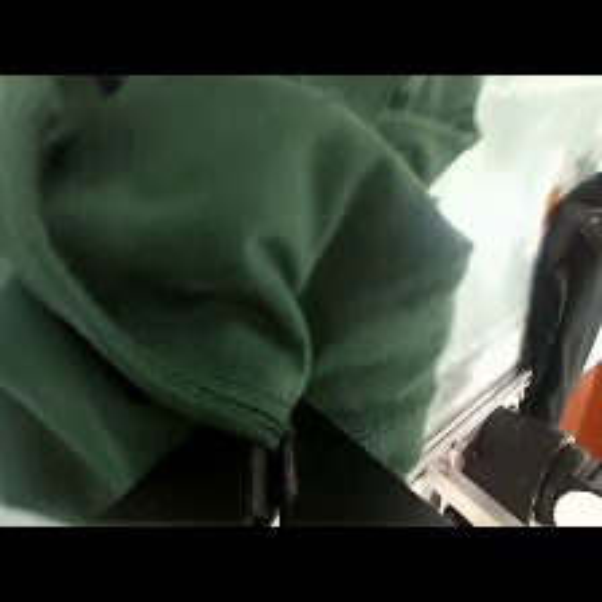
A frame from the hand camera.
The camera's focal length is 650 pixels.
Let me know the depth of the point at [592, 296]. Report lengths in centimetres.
68.7
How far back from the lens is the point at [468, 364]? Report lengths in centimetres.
58.5
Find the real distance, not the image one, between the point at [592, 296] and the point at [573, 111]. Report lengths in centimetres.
20.8
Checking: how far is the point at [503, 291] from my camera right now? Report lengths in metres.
0.593
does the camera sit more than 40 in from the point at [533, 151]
no
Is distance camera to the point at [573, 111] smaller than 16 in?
no
